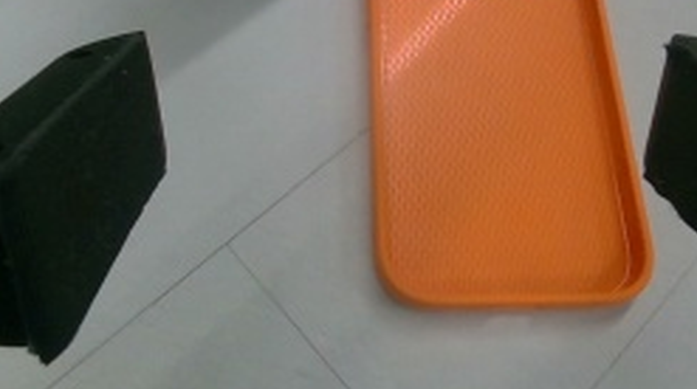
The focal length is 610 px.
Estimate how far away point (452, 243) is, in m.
0.170
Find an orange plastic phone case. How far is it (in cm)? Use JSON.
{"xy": [512, 215], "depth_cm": 17.5}
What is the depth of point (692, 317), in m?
0.168
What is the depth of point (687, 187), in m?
0.092
